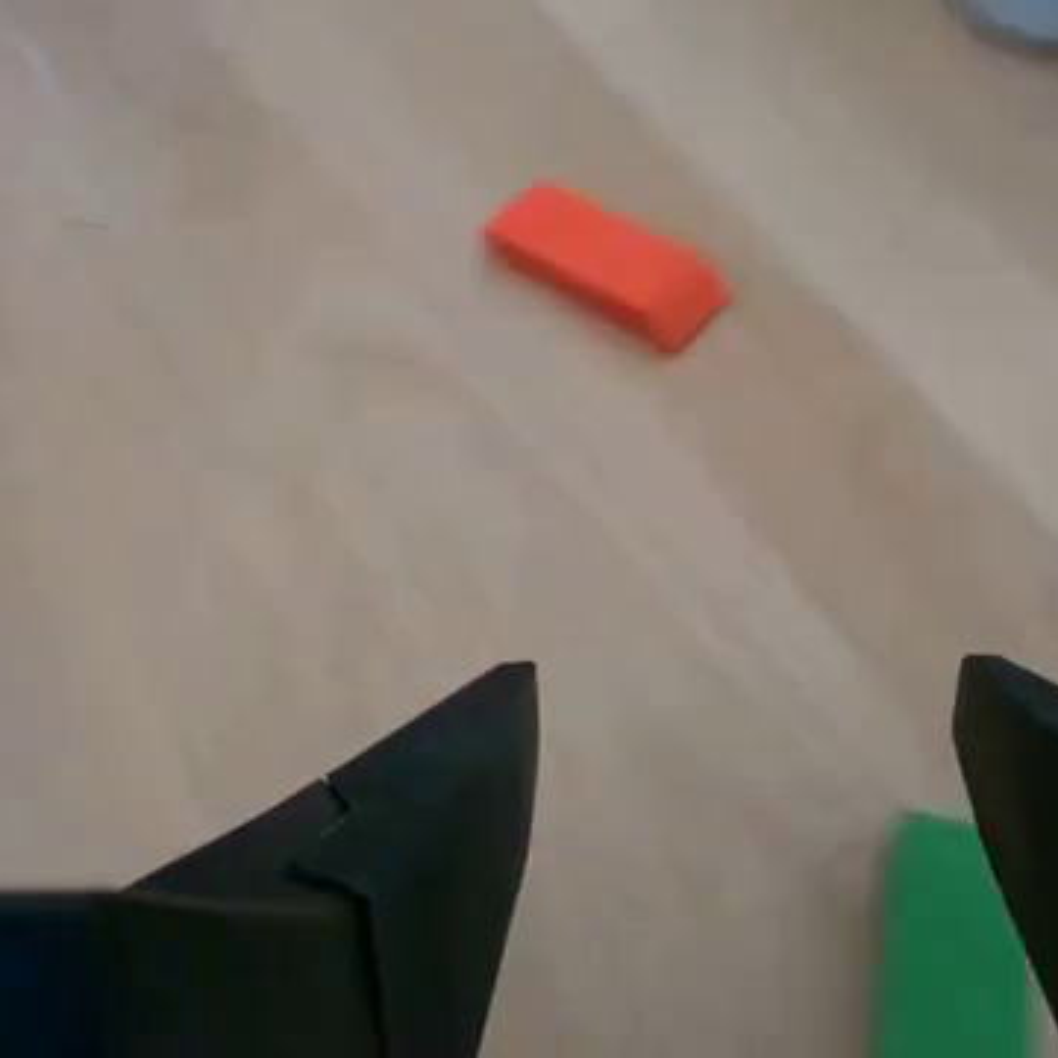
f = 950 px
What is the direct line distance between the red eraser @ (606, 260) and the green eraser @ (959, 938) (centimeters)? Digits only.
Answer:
13.3
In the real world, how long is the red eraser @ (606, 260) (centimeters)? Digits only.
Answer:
4.8
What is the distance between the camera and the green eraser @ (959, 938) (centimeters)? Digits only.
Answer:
12.9
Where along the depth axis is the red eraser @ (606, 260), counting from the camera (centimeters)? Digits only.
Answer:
18.6
